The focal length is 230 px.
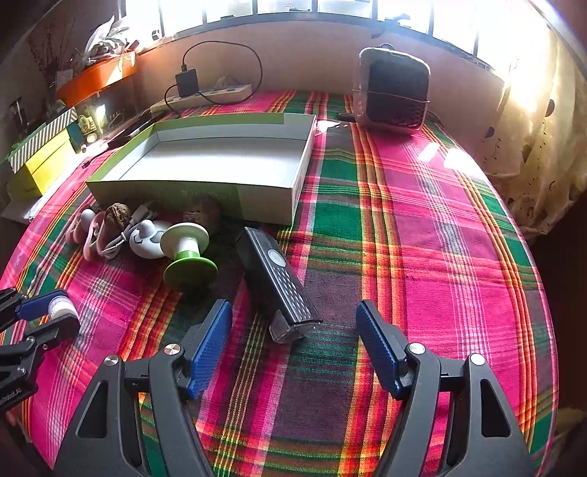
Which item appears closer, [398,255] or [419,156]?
[398,255]

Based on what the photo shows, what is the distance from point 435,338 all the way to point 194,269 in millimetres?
150

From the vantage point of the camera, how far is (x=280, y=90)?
456 millimetres

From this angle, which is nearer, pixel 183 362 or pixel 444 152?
pixel 183 362

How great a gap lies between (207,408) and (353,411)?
7.6 centimetres

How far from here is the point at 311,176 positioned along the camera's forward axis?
20.9 centimetres

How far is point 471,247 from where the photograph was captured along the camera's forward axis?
6.06 inches

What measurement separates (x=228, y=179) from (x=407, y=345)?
19.8cm

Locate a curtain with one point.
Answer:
(532,147)

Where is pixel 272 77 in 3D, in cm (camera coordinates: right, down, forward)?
(-4.9, -41.8, 44.4)

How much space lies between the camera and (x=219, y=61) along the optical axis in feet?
1.354

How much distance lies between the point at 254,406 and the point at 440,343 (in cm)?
11.3

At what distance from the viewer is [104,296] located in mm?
127

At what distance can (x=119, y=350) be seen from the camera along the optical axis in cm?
10.3

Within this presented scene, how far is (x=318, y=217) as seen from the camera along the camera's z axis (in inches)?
6.79

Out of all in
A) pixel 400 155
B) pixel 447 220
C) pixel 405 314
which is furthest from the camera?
pixel 400 155

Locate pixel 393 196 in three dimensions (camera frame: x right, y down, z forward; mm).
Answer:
(93, -46, 190)

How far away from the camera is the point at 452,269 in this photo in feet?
0.462

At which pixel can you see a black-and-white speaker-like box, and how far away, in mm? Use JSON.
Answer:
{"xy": [396, 92], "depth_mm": 233}
